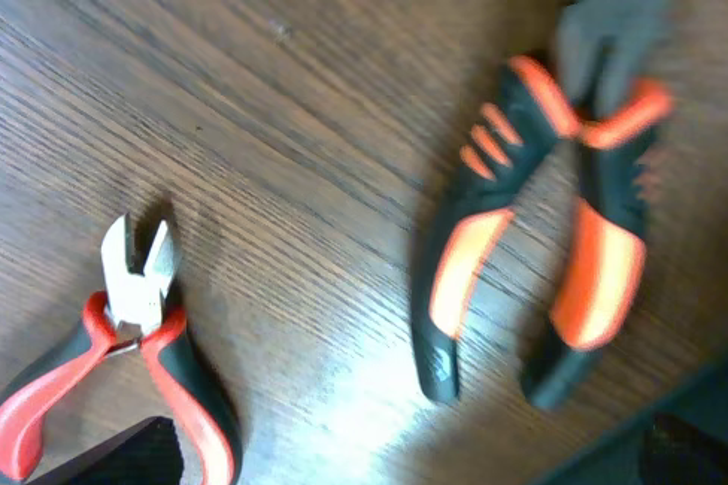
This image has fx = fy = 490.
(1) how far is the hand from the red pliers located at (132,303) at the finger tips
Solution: 0.078 metres
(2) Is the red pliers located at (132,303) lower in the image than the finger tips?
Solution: no
